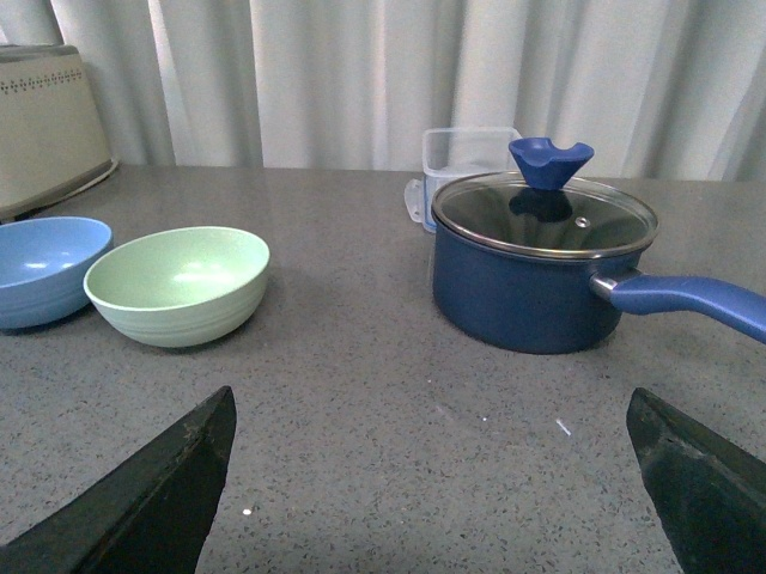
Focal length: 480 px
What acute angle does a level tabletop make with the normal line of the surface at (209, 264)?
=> 26 degrees
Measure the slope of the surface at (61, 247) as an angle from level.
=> 64 degrees
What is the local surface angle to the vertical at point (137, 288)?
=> 29 degrees
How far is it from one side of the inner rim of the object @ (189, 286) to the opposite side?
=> 129 mm
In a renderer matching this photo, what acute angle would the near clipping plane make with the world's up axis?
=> 30 degrees
